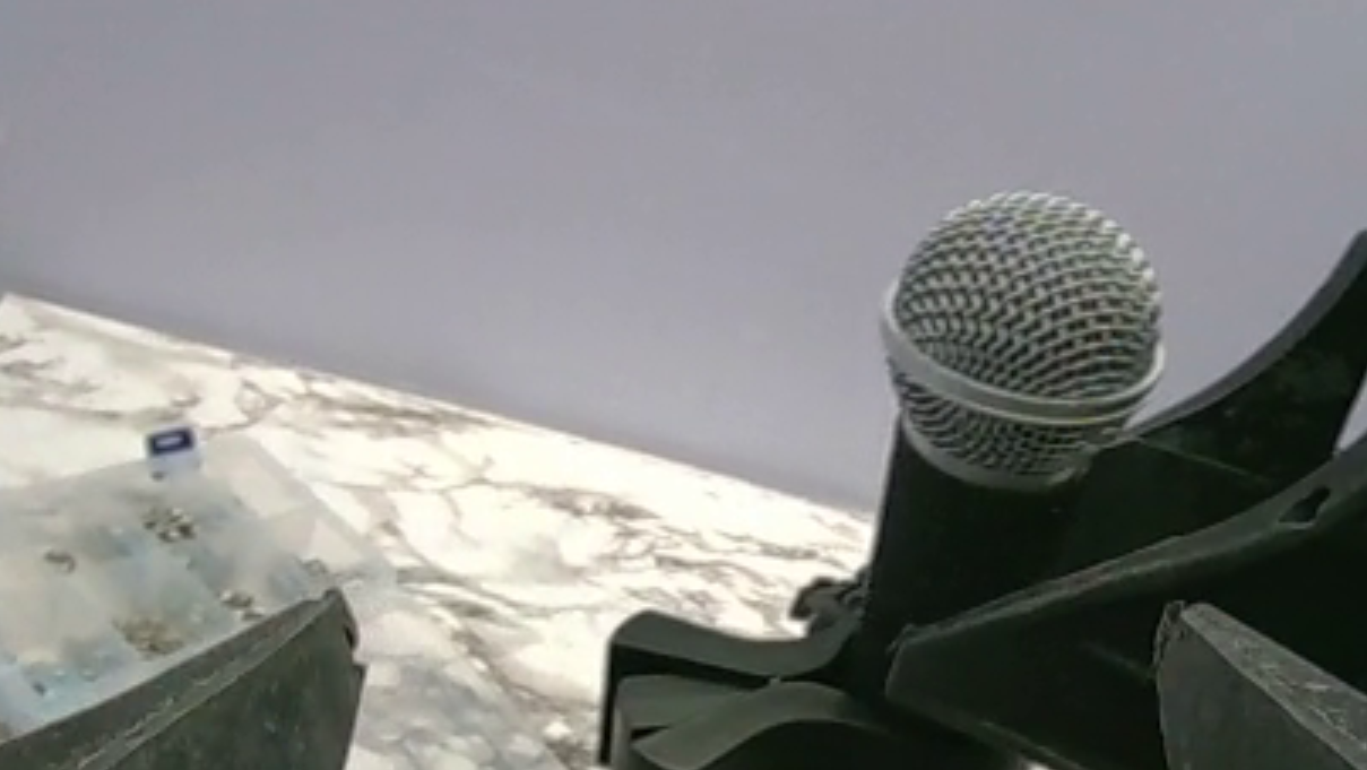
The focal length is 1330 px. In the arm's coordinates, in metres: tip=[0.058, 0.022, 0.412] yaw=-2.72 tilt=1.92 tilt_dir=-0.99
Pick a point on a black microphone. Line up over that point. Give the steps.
Black microphone: pixel (1019, 323)
Where the gripper would land: below the picture
Gap right in the picture ≈ 0.041 m
Gap up in the picture ≈ 0.099 m
Picture right, in the arm's axes = (cos(yaw), sin(yaw)) = (cos(-2.72), sin(-2.72)) = (-0.912, -0.409)
Picture up, in the arm's axes = (-sin(yaw), cos(yaw)) = (0.409, -0.912)
Move = gap right × picture right + gap up × picture up = 0.041 × (-0.912, -0.409) + 0.099 × (0.409, -0.912) = (0.003, -0.107) m
Target = tip + move = (0.058, 0.022) + (0.003, -0.107) = (0.061, -0.085) m
Length of the move = √(0.003² + (-0.107)²) = 0.107 m
Lined up to begin with (within 0.02 m)? 0.107 ≥ 0.02, so no
